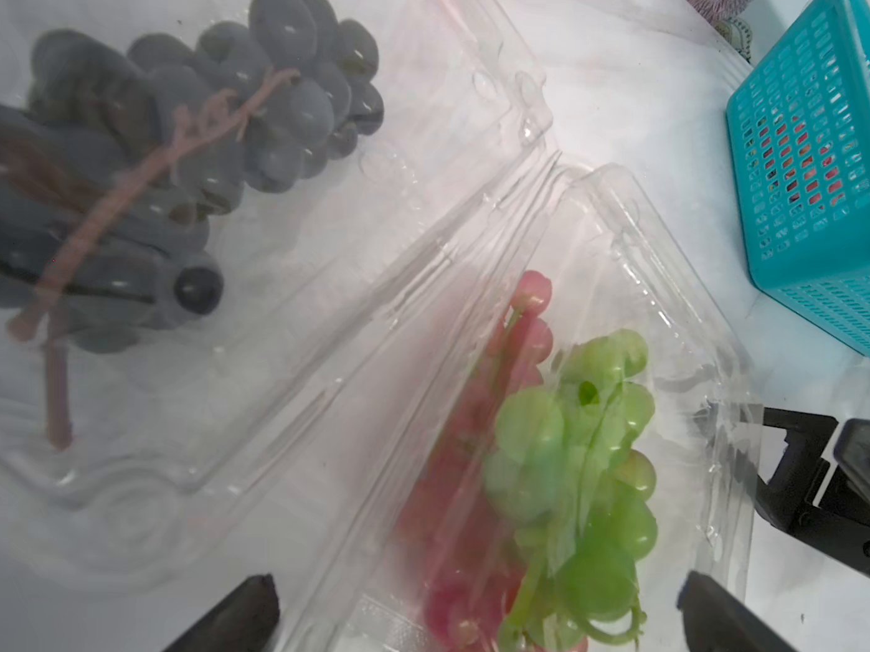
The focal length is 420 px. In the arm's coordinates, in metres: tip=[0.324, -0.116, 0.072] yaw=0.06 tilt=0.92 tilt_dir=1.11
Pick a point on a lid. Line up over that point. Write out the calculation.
Lid: pixel (102, 408)
Spot straight below the gripper: (383, 567)
Offset right in the picture: about -0.083 m
Offset up in the picture: about 0.043 m
Picture right, in the arm's axes = (cos(yaw), sin(yaw)) = (cos(0.06), sin(0.06)) = (0.998, 0.060)
Picture up, in the arm's axes = (-sin(yaw), cos(yaw)) = (-0.060, 0.998)
Move = offset right * picture right + offset up * picture up = -0.083 * (0.998, 0.060) + 0.043 * (-0.060, 0.998) = (-0.085, 0.038) m
Goal = tip + move = (0.324, -0.116) + (-0.085, 0.038) = (0.239, -0.078) m
Length of the move = sqrt((-0.085)^2 + 0.038^2) = 0.093 m
Lined up before the move (within 0.02 m)? 0.093 >= 0.02, so no
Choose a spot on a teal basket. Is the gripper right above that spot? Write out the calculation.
Teal basket: pixel (854, 198)
Spot straight below the gripper: (383, 567)
Offset right in the picture: about 0.284 m
Offset up in the picture: about 0.200 m
Picture right, in the arm's axes = (cos(yaw), sin(yaw)) = (cos(0.06), sin(0.06)) = (0.998, 0.060)
Picture up, in the arm's axes = (-sin(yaw), cos(yaw)) = (-0.060, 0.998)
Move = offset right * picture right + offset up * picture up = 0.284 * (0.998, 0.060) + 0.200 * (-0.060, 0.998) = (0.271, 0.217) m
Goal = tip + move = (0.324, -0.116) + (0.271, 0.217) = (0.595, 0.101) m
Length of the move = sqrt(0.271^2 + 0.217^2) = 0.347 m
Lined up (within 0.02 m)? 0.347 >= 0.02, so no
